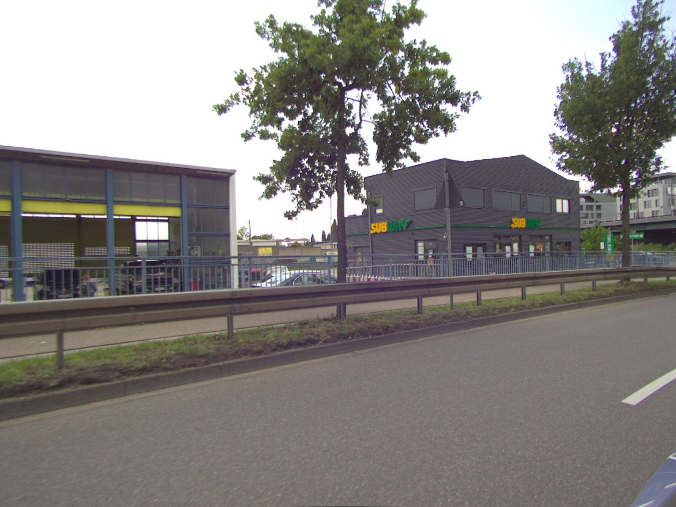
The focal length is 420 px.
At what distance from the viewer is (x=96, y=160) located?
1744 cm

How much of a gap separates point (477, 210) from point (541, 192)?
8.29m

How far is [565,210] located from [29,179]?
35.2 metres

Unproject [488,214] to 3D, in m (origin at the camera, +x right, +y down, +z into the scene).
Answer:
(9.85, -2.44, 27.31)

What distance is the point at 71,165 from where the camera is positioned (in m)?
17.3

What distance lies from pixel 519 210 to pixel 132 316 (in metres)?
29.3

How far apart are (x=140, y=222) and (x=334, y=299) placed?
25.8 metres

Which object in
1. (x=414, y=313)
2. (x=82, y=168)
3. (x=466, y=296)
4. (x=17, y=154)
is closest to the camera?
(x=414, y=313)

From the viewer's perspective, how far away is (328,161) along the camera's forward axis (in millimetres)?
8754

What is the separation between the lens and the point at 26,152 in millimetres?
15907

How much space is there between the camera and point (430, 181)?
1016 inches

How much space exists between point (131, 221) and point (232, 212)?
10731 mm

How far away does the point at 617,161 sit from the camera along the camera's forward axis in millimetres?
12904

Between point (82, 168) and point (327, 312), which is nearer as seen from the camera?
point (327, 312)

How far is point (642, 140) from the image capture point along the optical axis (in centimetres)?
1230

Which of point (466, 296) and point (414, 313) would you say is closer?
point (414, 313)

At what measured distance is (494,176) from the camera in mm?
27717

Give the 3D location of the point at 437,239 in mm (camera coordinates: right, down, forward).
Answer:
(6128, -809, 25589)

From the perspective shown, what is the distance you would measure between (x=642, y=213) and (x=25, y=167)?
296 feet

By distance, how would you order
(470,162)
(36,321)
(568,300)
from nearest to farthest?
(36,321) < (568,300) < (470,162)

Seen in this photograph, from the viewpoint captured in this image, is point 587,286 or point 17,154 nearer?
point 587,286

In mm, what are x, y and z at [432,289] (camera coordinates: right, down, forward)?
(1811, 665, 7996)

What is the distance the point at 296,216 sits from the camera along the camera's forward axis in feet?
26.0
